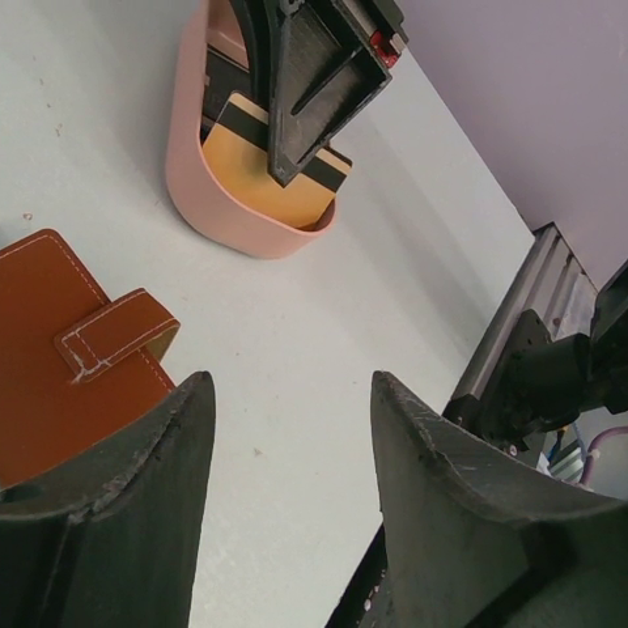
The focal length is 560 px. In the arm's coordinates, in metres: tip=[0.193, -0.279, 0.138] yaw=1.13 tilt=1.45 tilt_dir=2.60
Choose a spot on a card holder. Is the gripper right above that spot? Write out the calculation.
Card holder: pixel (34, 353)
Spot straight below the gripper: (98, 483)
Offset right in the picture: about -0.043 m
Offset up in the picture: about 0.036 m
Picture right, in the arm's axes = (cos(yaw), sin(yaw)) = (cos(1.13), sin(1.13)) = (0.427, 0.904)
Picture up, in the arm's axes = (-sin(yaw), cos(yaw)) = (-0.904, 0.427)
Move = offset right * picture right + offset up * picture up = -0.043 * (0.427, 0.904) + 0.036 * (-0.904, 0.427) = (-0.051, -0.024) m
Goal = tip + move = (0.193, -0.279) + (-0.051, -0.024) = (0.142, -0.303) m
Distance to move = sqrt((-0.051)^2 + (-0.024)^2) = 0.056 m
Lined up (within 0.02 m)? 0.056 >= 0.02, so no
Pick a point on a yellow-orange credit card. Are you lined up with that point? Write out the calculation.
Yellow-orange credit card: pixel (234, 147)
Spot straight below the gripper: (98, 483)
Offset right in the picture: about 0.025 m
Offset up in the picture: about 0.176 m
Picture right, in the arm's axes = (cos(yaw), sin(yaw)) = (cos(1.13), sin(1.13)) = (0.427, 0.904)
Picture up, in the arm's axes = (-sin(yaw), cos(yaw)) = (-0.904, 0.427)
Move = offset right * picture right + offset up * picture up = 0.025 * (0.427, 0.904) + 0.176 * (-0.904, 0.427) = (-0.148, 0.098) m
Goal = tip + move = (0.193, -0.279) + (-0.148, 0.098) = (0.045, -0.181) m
Distance to move = sqrt((-0.148)^2 + 0.098^2) = 0.178 m
Lined up (within 0.02 m)? 0.178 >= 0.02, so no
